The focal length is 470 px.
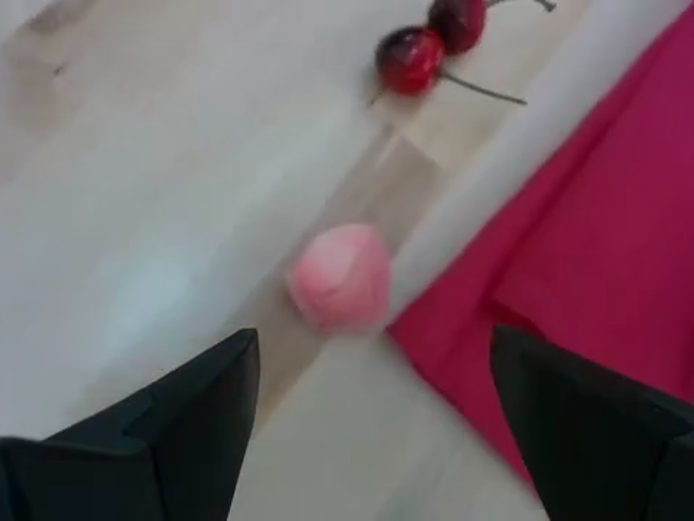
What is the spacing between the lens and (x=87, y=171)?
5.25 inches

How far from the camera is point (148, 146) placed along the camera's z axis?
0.456 ft

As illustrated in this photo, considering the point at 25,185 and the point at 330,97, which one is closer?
the point at 25,185

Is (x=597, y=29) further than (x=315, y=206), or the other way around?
(x=597, y=29)

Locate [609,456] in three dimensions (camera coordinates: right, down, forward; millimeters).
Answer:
(38, 29, 69)

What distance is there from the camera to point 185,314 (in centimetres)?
13.2

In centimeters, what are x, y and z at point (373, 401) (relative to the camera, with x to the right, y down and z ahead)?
(0.8, 4.2, 14.0)

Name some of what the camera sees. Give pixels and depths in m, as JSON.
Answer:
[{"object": "small pink fruit", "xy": [340, 278], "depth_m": 0.122}]

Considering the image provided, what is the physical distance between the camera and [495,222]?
6.13 inches

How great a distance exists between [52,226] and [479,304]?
12.8 cm

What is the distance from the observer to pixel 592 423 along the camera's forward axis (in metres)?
0.073

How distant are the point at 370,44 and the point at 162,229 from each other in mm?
97

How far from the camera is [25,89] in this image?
0.133 meters

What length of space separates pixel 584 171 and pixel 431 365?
8.7cm

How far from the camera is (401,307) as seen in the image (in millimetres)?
148

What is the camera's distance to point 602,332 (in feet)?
0.503

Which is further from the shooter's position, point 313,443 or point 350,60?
point 350,60

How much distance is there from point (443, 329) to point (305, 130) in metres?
0.077
